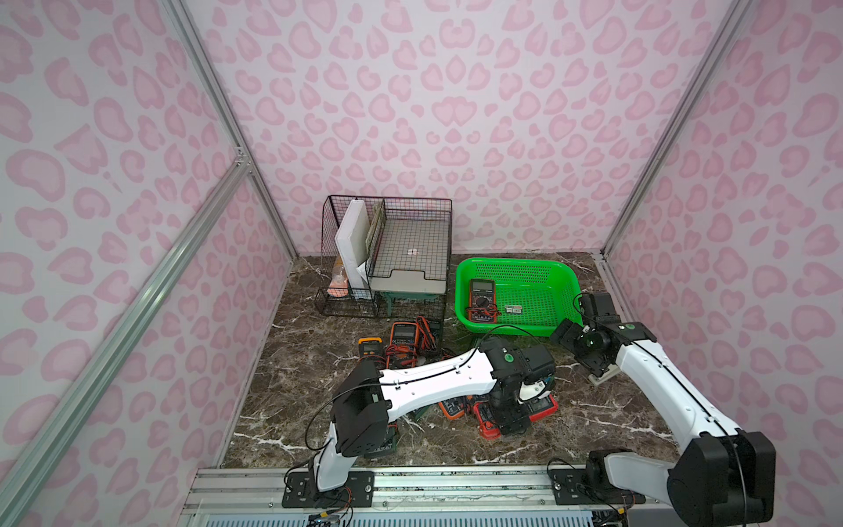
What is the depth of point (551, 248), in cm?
126.9
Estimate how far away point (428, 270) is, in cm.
90.1
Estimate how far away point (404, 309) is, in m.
1.068
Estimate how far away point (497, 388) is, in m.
0.539
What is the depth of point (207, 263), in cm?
82.7
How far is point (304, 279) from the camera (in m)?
1.169
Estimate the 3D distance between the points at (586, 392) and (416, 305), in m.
0.557
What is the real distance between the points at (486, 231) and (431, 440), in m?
0.723
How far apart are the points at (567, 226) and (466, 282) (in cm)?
43.7
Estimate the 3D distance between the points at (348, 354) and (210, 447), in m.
0.396
